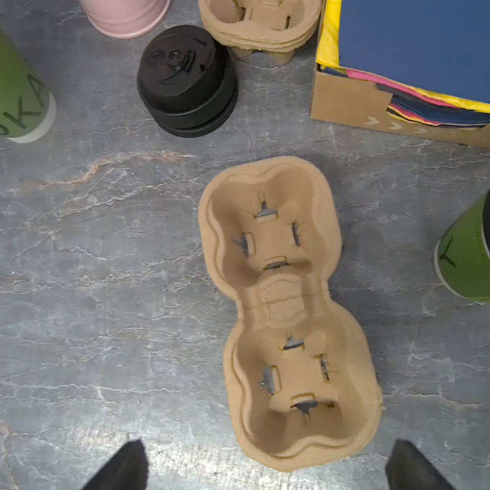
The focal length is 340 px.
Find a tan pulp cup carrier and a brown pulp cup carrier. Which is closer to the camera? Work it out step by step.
Tan pulp cup carrier: pixel (259, 6), depth ≈ 33.3 cm
Brown pulp cup carrier: pixel (303, 389), depth ≈ 28.2 cm
Depths: 28.2 < 33.3
Closer: brown pulp cup carrier
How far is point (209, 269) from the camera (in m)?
0.263
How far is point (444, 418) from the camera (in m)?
0.274
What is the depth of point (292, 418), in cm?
26.8
